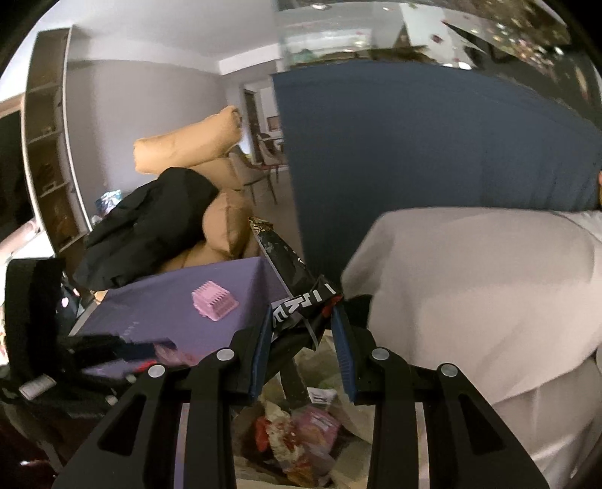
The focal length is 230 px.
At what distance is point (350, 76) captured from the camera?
0.29 meters

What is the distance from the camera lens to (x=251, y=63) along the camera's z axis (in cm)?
322.0

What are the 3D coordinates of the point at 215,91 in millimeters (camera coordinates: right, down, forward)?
(-1587, -2971, 3310)

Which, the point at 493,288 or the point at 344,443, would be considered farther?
the point at 344,443

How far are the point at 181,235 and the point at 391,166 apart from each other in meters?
0.69

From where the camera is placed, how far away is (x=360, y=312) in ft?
1.70

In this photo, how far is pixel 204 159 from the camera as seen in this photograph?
104.5cm

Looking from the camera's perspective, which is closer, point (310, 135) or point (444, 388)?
point (444, 388)

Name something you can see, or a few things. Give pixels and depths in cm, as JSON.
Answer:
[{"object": "long black snack wrapper", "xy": [290, 280], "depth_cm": 13.8}, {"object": "black garment", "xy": [151, 222], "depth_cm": 73.3}, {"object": "dark blue panel", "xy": [414, 143], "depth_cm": 32.9}, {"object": "white cloth-covered seat", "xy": [470, 286], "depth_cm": 17.2}]

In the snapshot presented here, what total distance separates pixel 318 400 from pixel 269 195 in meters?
3.05

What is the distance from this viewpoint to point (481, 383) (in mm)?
177

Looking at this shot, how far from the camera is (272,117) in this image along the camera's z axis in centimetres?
479.9

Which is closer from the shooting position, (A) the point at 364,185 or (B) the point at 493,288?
(B) the point at 493,288

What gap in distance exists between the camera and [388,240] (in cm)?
31.7

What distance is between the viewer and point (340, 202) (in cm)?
41.2

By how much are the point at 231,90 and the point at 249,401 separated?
528.8cm

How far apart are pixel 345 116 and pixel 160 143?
3.640 feet

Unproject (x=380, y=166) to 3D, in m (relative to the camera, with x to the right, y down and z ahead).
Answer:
(0.135, -0.149, 0.363)
